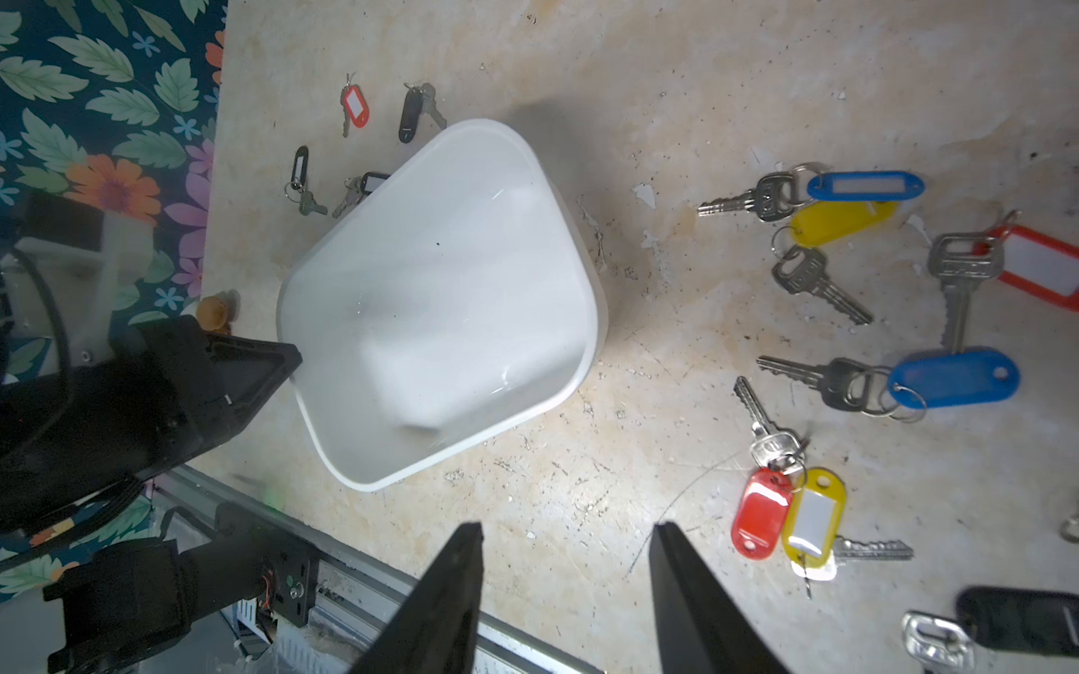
If you swept your gaze across the photo from one side edge to the other, which edge, left or right, should you start from to reach the red-tagged key located at 770,492 as late as possible? left
Seen by the camera, which item is not farther left, the red-tagged key located at 770,492 or the plastic tag located at 968,377? the plastic tag
